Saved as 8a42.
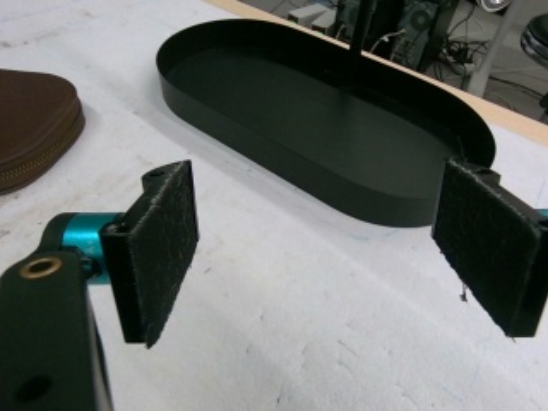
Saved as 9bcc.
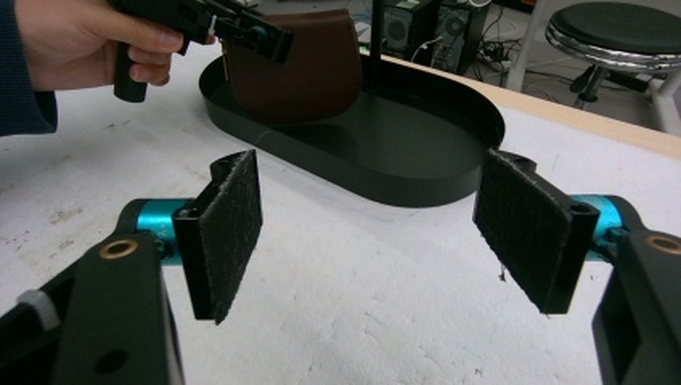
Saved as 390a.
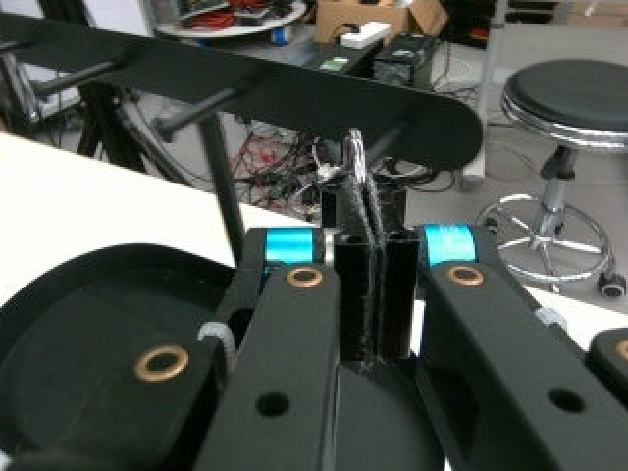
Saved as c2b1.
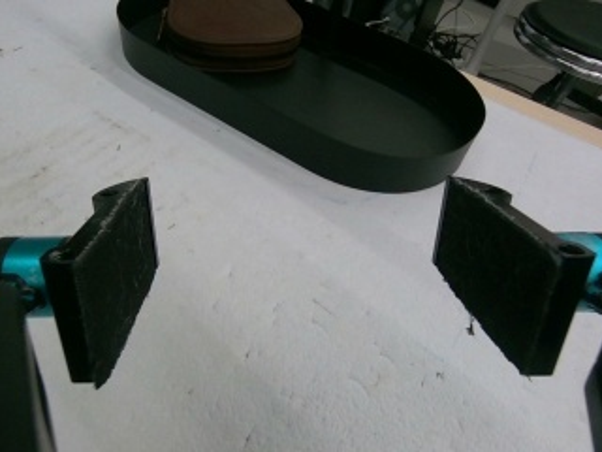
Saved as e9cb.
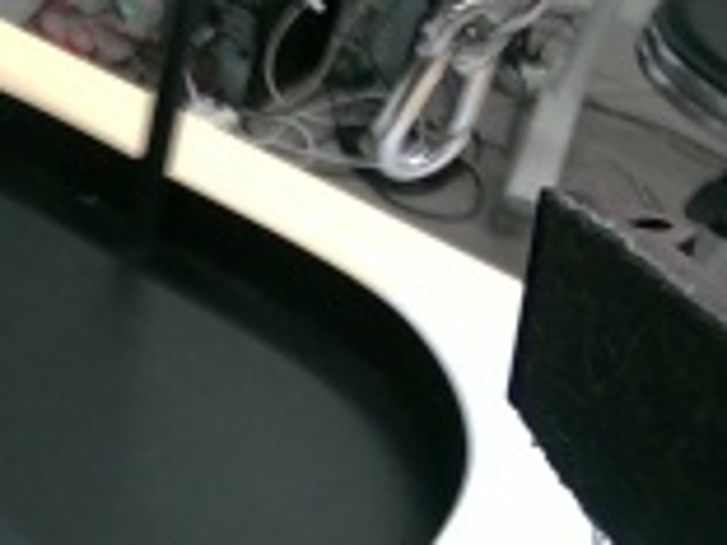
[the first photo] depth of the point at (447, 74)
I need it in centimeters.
approximately 170.8 cm
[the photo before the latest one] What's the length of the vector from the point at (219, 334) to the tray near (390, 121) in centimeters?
approximately 21.2 cm
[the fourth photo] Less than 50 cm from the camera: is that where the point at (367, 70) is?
yes
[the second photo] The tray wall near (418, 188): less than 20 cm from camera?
no
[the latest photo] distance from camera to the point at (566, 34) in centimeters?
approximately 214.1 cm
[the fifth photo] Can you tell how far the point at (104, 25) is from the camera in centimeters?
approximately 178.3 cm
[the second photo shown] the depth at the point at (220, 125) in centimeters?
approximately 32.3 cm
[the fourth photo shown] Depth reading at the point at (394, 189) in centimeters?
approximately 25.8 cm
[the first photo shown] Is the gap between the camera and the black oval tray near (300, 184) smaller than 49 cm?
yes
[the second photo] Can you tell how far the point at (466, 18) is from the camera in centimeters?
approximately 150.7 cm
